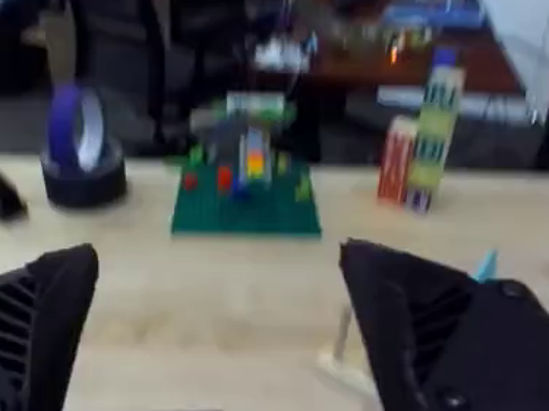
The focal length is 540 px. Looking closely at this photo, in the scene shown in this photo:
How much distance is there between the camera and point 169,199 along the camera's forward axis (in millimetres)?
617

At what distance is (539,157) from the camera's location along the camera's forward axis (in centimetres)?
246.4

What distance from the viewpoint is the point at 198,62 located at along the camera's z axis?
78.06 inches

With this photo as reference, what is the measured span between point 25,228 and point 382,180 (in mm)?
401

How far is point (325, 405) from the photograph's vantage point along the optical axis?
0.39 m

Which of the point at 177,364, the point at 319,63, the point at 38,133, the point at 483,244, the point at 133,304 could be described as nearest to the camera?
the point at 177,364

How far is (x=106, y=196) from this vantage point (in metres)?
0.58

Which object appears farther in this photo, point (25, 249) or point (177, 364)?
point (25, 249)

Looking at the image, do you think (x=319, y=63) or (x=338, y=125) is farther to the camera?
(x=338, y=125)

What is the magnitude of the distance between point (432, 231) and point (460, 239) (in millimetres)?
28

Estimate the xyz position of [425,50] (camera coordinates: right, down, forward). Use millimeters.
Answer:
(411, -428, 1537)

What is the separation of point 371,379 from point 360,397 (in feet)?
0.05

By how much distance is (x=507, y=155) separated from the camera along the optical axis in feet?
8.55

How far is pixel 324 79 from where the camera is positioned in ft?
4.55

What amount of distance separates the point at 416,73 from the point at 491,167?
1.26 meters

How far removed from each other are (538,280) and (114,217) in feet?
1.41

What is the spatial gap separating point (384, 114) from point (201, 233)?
2612mm

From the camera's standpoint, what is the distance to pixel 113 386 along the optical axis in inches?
15.25

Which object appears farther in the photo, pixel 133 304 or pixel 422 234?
pixel 422 234

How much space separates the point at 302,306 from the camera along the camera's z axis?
47.7cm

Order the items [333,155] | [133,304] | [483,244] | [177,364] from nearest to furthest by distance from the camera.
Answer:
[177,364], [133,304], [483,244], [333,155]

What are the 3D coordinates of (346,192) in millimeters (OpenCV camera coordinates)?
(84, -16, 654)

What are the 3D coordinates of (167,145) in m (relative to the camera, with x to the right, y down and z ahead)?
(-0.434, -0.244, 2.141)
